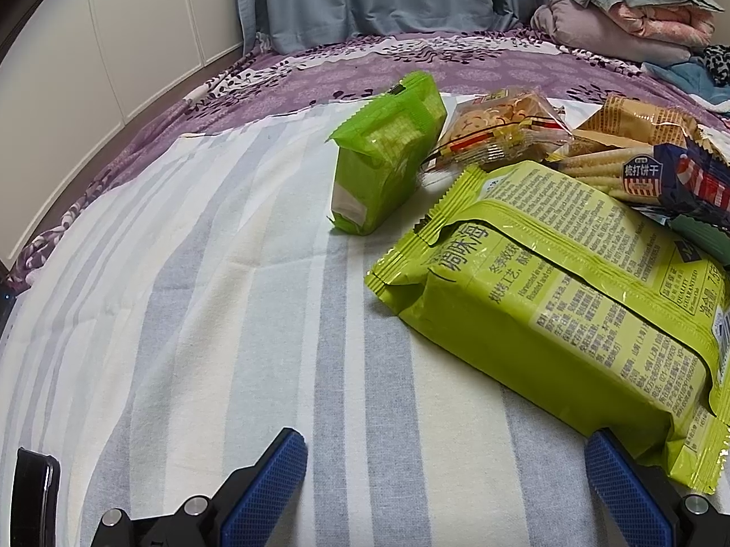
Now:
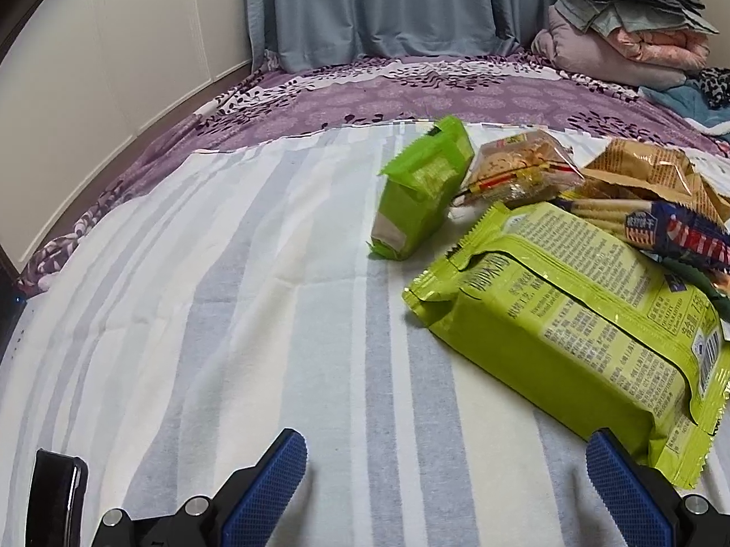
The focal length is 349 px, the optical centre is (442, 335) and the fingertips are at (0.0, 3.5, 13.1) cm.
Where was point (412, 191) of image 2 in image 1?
[366, 157]
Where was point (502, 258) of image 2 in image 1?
[479, 228]
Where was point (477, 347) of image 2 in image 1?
[456, 338]
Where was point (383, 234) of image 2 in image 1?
[343, 207]
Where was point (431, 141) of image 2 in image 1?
[392, 100]
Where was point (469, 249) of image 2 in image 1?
[441, 220]
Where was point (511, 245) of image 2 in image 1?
[489, 212]
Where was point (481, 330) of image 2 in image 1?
[459, 317]
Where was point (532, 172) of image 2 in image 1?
[512, 130]
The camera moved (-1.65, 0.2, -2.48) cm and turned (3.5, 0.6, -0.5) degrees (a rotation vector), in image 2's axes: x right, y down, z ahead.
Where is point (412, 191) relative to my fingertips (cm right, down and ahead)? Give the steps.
Match in image 1: (366, 157)
Lens distortion: too large to triangulate
Depth by eye ≈ 15.4 cm
Right of the camera ≈ -1.4 cm
Down from the camera ≈ -6.7 cm
Offset = (right, down, depth) − fingertips = (-1.4, -6.7, 15.4) − (0.0, 3.5, 13.1) = (-1.4, -10.2, 2.3) cm
Would closing now pinch that exact spot? no
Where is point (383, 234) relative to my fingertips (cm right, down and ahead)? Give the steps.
Match in image 1: (343, 207)
Lens distortion: too large to triangulate
Depth by eye ≈ 18.3 cm
Right of the camera ≈ -3.2 cm
Down from the camera ≈ -5.5 cm
Offset = (right, down, depth) − fingertips = (-3.2, -5.5, 18.3) − (0.0, 3.5, 13.1) = (-3.2, -9.0, 5.2) cm
Would closing now pinch that exact spot? no
